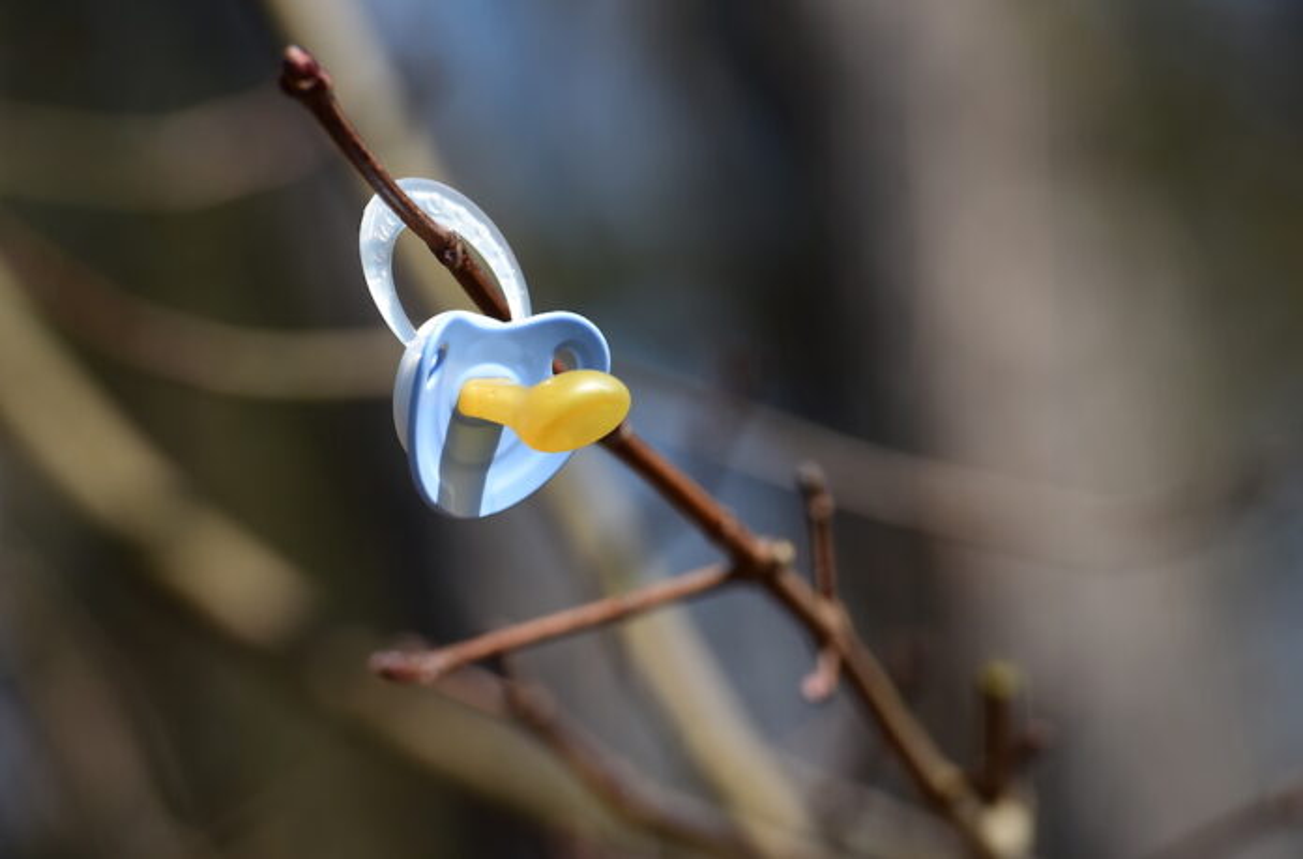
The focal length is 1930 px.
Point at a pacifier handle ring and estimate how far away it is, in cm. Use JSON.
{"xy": [448, 218], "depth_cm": 34.9}
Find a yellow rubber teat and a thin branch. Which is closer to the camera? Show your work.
Yellow rubber teat: at (551, 408), depth ≈ 32.2 cm
Thin branch: at (543, 629), depth ≈ 41.7 cm
Compare the depths: 32.2 < 41.7
Answer: yellow rubber teat
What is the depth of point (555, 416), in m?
0.322
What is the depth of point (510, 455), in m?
0.361
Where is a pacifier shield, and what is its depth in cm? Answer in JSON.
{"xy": [472, 442], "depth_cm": 35.1}
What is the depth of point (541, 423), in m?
0.324
